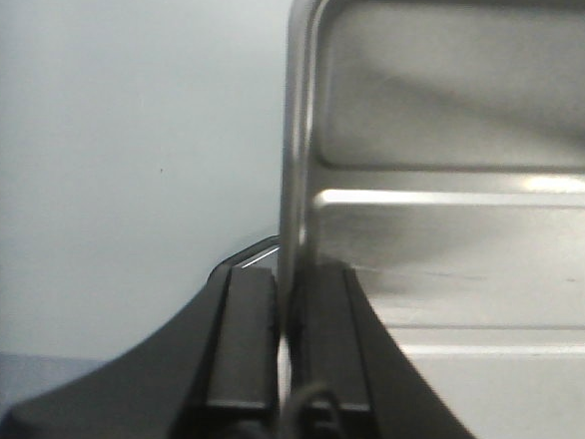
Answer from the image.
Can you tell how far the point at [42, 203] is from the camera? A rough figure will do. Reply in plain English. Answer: From the viewpoint of this photo, the point at [42, 203] is 37 in away.
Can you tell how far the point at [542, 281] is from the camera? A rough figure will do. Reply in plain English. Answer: From the viewpoint of this photo, the point at [542, 281] is 6 in away.
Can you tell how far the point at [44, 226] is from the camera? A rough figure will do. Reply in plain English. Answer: From the viewpoint of this photo, the point at [44, 226] is 38 in away.
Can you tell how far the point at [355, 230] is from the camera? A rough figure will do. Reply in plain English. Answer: From the viewpoint of this photo, the point at [355, 230] is 6 in away.
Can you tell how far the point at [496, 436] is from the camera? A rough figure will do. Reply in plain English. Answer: From the viewpoint of this photo, the point at [496, 436] is 7 in away.
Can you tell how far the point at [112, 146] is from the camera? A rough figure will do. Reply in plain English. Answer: From the viewpoint of this photo, the point at [112, 146] is 36 in away.
